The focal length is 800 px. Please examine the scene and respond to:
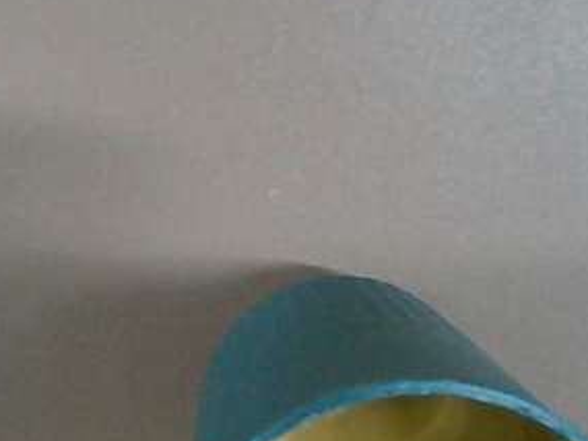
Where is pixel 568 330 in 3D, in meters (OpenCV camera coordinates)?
(0.082, 0.033, 0.244)

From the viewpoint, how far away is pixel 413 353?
0.488 feet

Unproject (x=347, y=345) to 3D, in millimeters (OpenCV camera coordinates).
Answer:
(10, 24, 157)

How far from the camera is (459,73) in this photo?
0.23m

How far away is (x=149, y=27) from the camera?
223 mm

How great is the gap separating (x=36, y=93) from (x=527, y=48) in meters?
0.14

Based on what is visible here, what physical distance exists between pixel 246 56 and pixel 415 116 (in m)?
0.05

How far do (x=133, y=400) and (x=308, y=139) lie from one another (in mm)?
96

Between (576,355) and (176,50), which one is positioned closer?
(176,50)

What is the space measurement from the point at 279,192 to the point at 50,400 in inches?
3.78

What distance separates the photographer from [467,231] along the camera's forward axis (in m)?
0.24

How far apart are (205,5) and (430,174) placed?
79 millimetres

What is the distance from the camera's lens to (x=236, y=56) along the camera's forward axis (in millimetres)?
225

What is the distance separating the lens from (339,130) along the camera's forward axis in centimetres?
22.9

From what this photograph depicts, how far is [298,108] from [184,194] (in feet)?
0.14

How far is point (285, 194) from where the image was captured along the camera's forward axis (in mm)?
232

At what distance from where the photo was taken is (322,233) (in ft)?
0.77

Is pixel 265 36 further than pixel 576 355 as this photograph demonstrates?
No

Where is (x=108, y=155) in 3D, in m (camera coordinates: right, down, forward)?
(-0.054, -0.019, 0.229)

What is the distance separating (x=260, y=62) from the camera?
0.740 feet
